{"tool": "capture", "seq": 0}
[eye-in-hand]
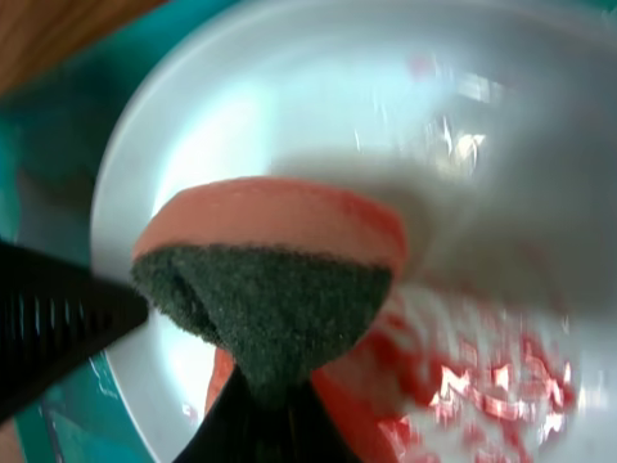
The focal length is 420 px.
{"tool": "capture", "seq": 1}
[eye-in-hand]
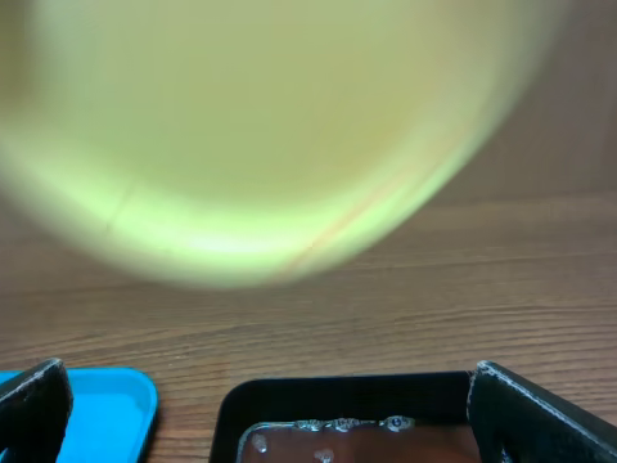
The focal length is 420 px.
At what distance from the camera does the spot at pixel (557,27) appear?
566 mm, roughly.
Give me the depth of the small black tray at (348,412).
Somewhere near 286 mm.
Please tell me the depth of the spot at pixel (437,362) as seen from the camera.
I'd estimate 350 mm.
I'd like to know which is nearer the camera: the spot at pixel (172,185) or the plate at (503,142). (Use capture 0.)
The nearer one is the plate at (503,142).
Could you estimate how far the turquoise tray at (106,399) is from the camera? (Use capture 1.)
It's 324 mm away.
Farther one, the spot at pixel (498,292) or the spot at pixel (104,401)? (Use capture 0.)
It's the spot at pixel (104,401).
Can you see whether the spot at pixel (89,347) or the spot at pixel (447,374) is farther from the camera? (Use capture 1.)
I'd go with the spot at pixel (89,347).
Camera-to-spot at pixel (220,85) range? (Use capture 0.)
Its depth is about 124 mm.
